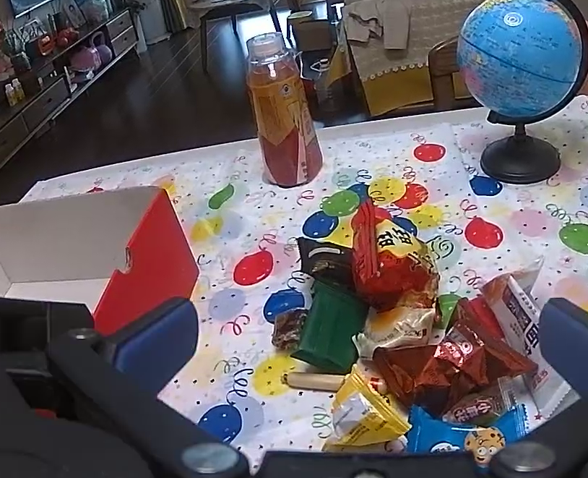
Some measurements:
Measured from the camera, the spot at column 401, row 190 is 0.61 metres away.
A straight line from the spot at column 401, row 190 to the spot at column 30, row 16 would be 3.71 metres long.
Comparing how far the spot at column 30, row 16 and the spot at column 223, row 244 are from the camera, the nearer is the spot at column 223, row 244.
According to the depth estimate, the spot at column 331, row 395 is 0.41 metres from the camera.
